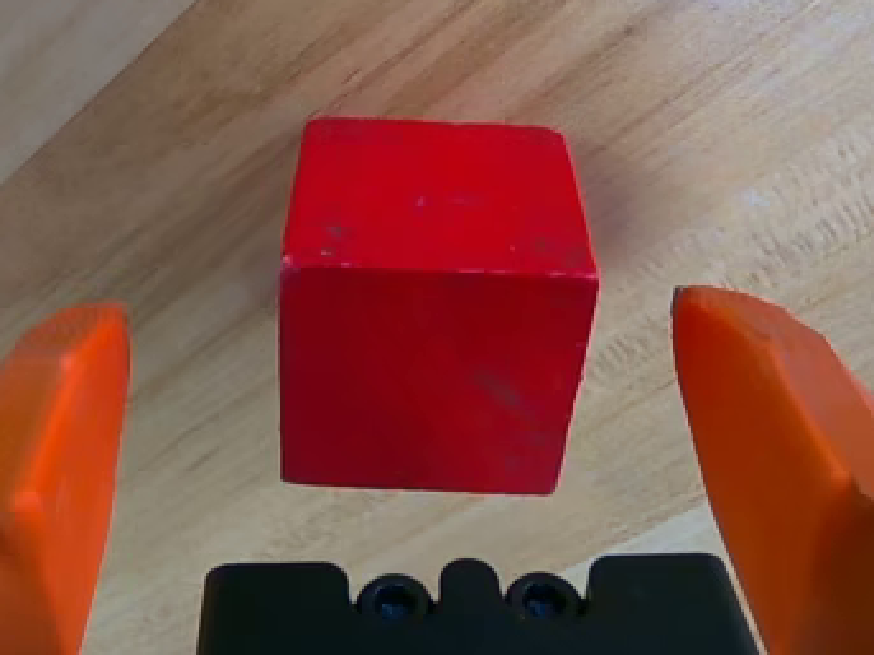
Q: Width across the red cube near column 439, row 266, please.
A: Close to 3.9 centimetres.
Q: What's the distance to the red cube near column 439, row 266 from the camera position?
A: About 12.4 centimetres.
